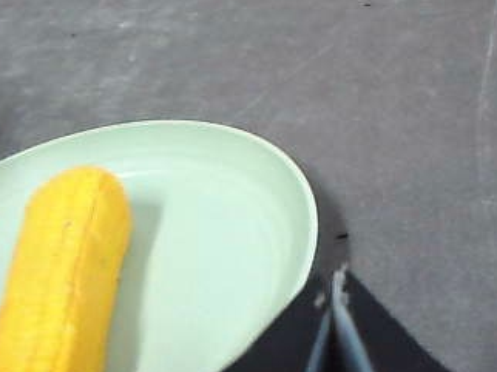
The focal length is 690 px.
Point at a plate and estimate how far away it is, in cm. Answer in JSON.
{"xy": [219, 257], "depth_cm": 30.6}
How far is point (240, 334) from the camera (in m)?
0.269
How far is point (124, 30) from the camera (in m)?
0.535
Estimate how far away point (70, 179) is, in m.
0.305
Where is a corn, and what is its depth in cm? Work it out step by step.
Location: (45, 365)
Edges: (6, 287), (110, 310)
Size in the image = √((110 − 6)² + (310 − 287)²) = 107 px
Real size ≈ 3.8 cm
Distance = focal length × real size ÷ size in the image = 690 × 3.8 ÷ 107 = 24.5 cm
